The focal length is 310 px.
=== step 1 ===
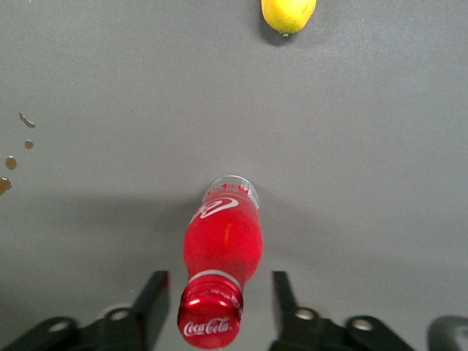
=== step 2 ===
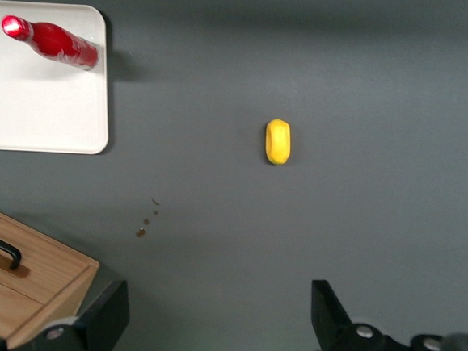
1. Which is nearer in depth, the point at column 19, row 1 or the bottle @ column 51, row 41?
The bottle @ column 51, row 41
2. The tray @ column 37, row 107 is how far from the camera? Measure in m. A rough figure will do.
0.59 metres
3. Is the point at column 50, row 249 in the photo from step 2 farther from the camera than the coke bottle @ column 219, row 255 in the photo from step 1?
Yes
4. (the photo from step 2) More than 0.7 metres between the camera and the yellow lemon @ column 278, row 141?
No
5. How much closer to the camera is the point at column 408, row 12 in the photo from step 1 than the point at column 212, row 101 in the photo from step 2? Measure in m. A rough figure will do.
0.32 metres
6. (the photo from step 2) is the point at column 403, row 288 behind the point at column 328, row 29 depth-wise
Yes
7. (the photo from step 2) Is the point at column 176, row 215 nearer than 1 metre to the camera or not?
Yes
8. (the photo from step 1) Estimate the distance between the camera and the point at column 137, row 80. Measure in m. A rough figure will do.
0.29 metres
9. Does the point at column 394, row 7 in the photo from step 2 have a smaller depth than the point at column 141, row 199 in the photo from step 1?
No
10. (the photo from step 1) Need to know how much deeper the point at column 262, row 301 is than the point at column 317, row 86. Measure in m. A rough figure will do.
0.04 metres
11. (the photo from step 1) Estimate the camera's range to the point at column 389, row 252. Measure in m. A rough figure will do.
0.32 metres
